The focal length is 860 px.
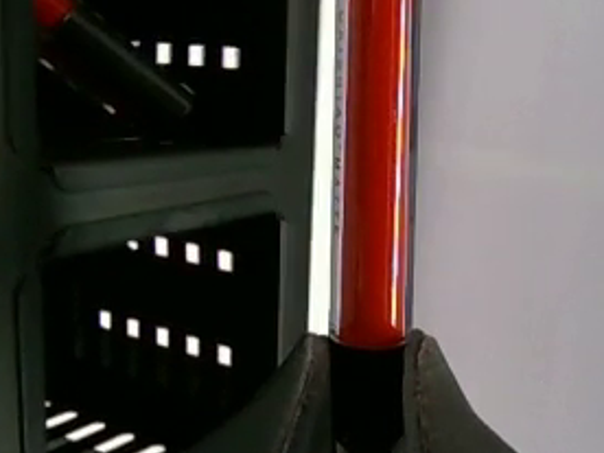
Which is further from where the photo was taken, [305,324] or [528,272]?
[528,272]

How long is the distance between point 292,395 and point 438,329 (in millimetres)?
416

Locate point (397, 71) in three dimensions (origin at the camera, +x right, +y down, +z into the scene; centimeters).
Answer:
(1.5, -2.4, 13.4)

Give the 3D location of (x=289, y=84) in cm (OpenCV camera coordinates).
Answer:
(-0.3, -3.7, 22.8)

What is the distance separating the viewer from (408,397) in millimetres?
109

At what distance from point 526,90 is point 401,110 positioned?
1.217 feet

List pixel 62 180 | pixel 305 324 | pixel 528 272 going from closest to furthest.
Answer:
pixel 62 180 < pixel 305 324 < pixel 528 272

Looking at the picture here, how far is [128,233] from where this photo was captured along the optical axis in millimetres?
192

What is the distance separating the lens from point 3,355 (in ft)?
0.569

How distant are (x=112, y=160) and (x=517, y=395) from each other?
1.171ft

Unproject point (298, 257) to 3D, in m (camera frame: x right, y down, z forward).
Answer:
(0.000, 0.009, 0.243)

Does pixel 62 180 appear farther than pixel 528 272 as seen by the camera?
No

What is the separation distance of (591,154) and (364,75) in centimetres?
35.9

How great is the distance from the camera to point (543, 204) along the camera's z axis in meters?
0.476

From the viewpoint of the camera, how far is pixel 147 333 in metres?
0.271

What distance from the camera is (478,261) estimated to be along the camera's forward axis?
501 millimetres

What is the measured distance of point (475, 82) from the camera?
503 mm

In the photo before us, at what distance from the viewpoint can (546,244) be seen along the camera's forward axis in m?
0.475

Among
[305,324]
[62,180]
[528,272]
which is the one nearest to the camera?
[62,180]

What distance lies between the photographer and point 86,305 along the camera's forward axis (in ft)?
0.951

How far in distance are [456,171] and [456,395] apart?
0.411 meters

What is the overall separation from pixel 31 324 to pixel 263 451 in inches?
3.86
